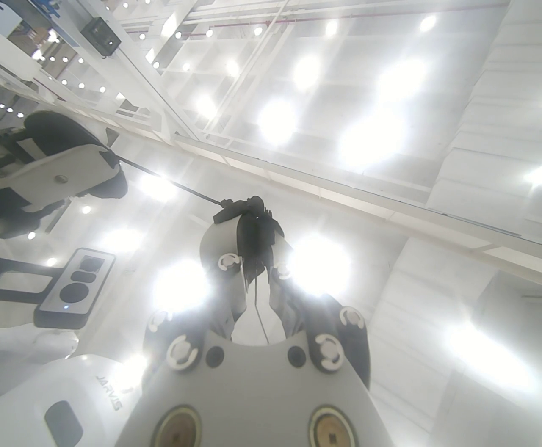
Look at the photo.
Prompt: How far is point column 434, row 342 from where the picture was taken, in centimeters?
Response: 183.1

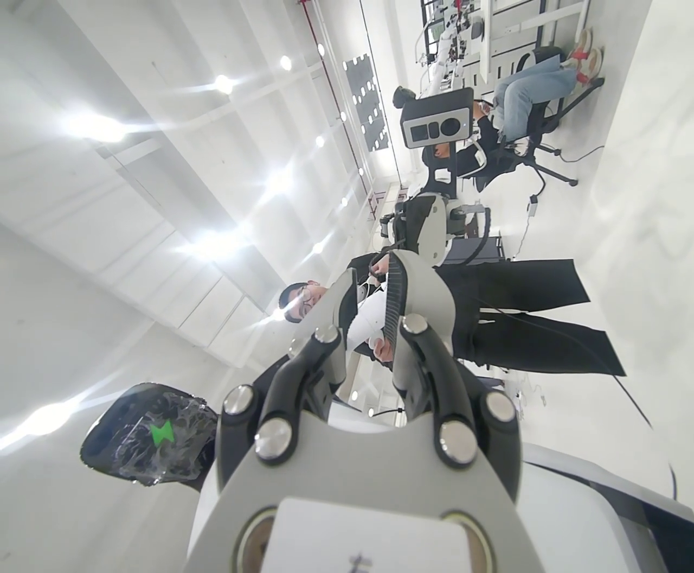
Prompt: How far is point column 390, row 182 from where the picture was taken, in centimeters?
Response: 701.4

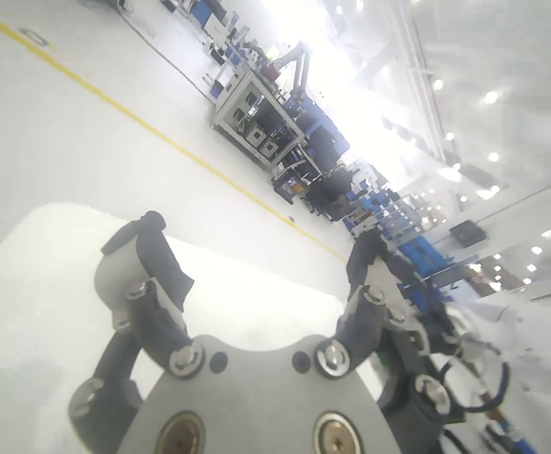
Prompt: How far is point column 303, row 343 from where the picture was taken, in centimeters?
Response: 6.5

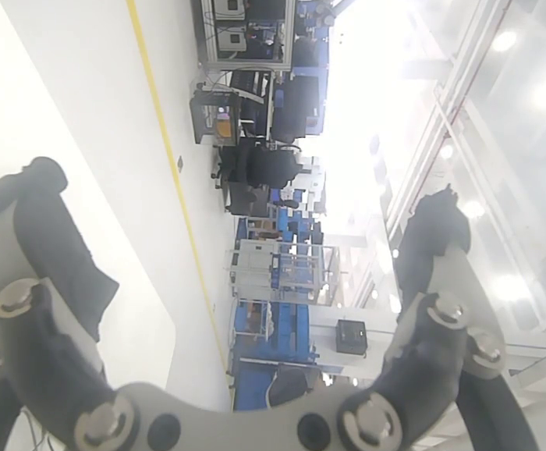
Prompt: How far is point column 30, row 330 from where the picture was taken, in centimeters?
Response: 7.5

